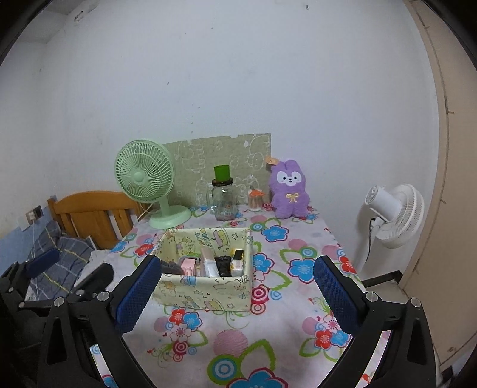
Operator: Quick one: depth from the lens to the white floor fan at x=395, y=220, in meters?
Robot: Depth: 0.530m.
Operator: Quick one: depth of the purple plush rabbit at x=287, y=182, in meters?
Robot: Depth: 0.617m.
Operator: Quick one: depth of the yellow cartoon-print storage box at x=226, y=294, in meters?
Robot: Depth: 0.279m.
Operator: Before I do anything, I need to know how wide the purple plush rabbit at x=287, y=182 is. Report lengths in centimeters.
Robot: Approximately 12.0cm.
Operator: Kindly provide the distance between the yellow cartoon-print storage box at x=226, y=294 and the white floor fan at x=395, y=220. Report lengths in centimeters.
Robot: 70.2cm
